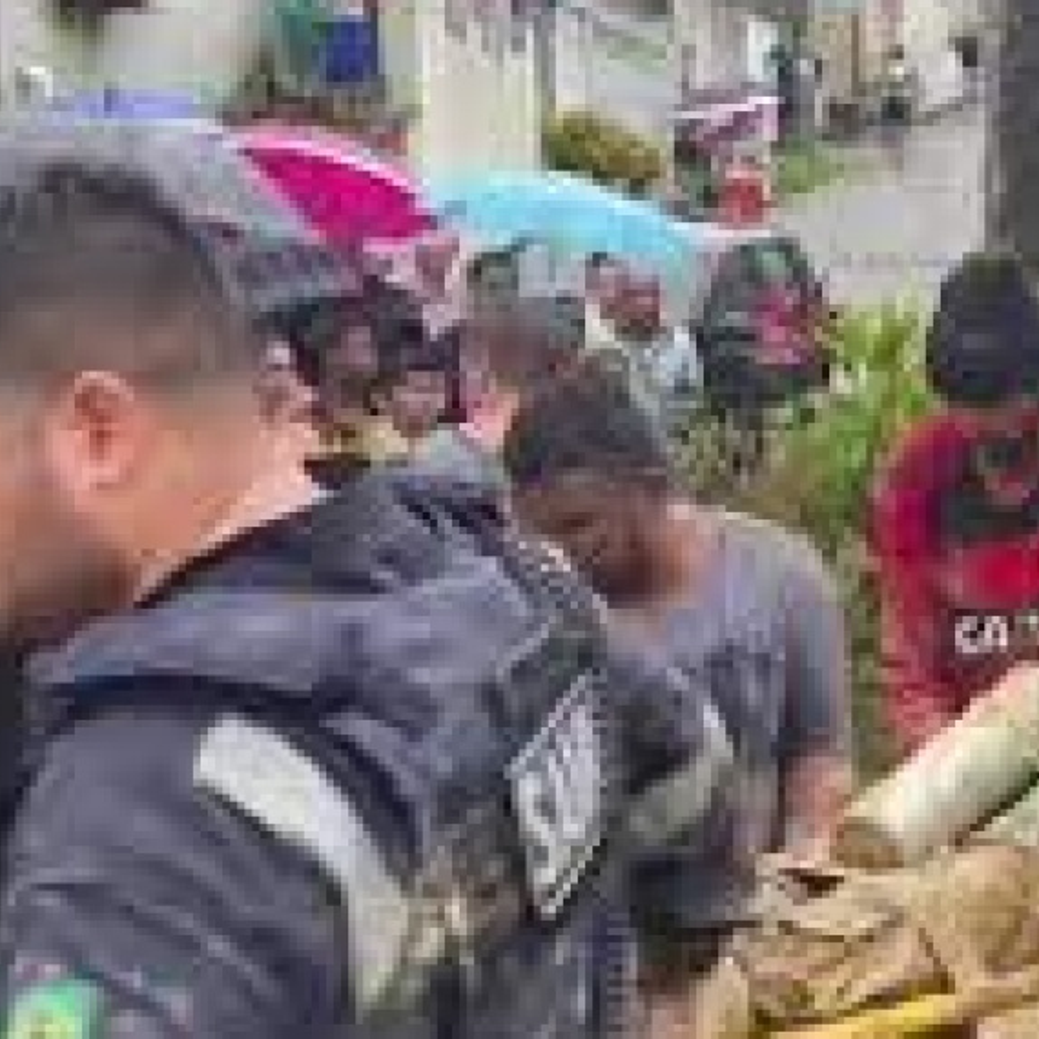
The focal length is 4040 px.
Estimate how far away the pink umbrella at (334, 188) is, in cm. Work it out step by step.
Opposite edges: (232, 134), (436, 228)
Real size ≈ 31.3 cm
Size in pixels = sqrt((436 - 232)^2 + (228 - 134)^2) = 225 px
Depth = focal length * real size / size in pixels = 4040 * 31.3 / 225 = 562.0 cm
